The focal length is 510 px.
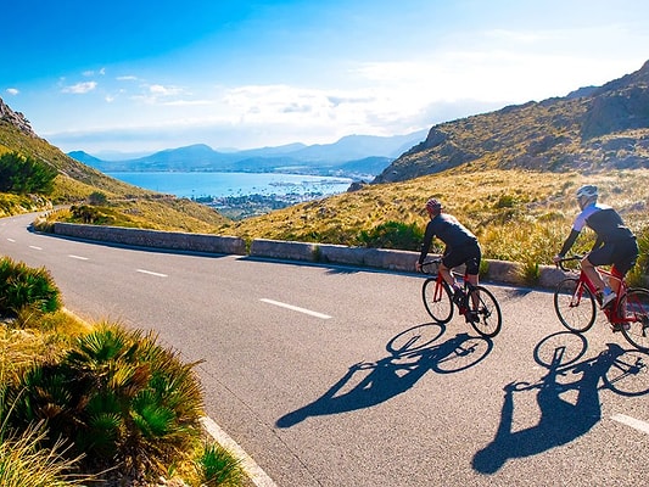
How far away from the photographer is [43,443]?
323 cm

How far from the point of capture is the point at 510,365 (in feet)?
18.4

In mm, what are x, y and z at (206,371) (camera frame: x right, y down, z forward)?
(-1440, 1568, 6222)

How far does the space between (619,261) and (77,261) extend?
17.5 m

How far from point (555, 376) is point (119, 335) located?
4.24 meters

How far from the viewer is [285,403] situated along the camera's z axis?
5117 millimetres

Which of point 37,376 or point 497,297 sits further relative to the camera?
point 497,297

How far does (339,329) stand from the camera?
7415 mm

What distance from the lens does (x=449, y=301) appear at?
7530 mm

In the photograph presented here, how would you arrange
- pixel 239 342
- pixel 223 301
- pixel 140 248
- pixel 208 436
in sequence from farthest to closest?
1. pixel 140 248
2. pixel 223 301
3. pixel 239 342
4. pixel 208 436

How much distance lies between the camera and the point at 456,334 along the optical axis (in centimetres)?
695

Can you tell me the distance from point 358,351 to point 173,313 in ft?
13.9

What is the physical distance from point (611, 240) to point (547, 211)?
46.4 ft

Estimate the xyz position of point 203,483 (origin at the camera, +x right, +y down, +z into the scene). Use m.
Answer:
(-0.81, 1.62, 3.44)

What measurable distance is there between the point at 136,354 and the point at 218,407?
4.51ft

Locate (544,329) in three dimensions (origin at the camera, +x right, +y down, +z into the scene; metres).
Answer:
(2.94, 1.14, 6.71)

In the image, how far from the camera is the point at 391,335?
7.00 metres

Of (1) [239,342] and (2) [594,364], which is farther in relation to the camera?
(1) [239,342]

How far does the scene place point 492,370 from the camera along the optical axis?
18.2 feet

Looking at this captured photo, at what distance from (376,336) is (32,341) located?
13.4ft

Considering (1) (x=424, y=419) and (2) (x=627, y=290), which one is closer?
(1) (x=424, y=419)

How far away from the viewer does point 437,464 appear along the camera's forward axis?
3848mm

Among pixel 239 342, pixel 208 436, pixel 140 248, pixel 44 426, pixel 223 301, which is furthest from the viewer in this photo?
pixel 140 248
